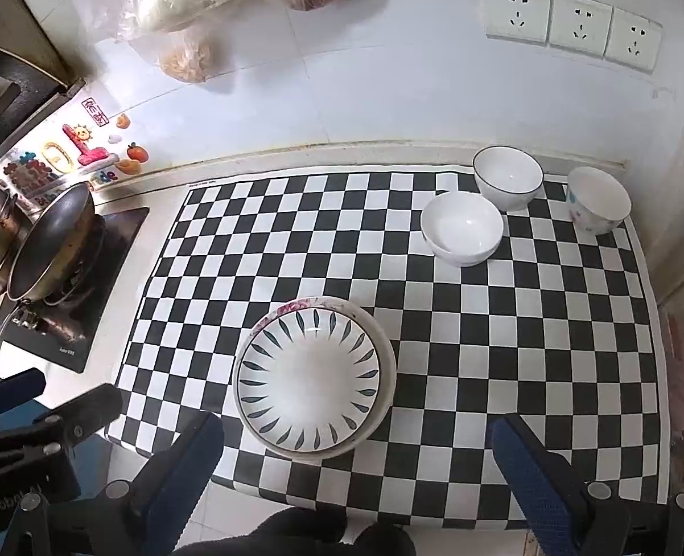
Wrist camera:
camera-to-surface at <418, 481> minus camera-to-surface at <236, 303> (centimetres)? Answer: -18.7 cm
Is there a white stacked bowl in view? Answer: yep
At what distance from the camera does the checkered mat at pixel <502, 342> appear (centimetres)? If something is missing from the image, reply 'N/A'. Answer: 42.6 cm
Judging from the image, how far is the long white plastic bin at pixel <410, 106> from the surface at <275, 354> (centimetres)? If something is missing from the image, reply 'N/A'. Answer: N/A
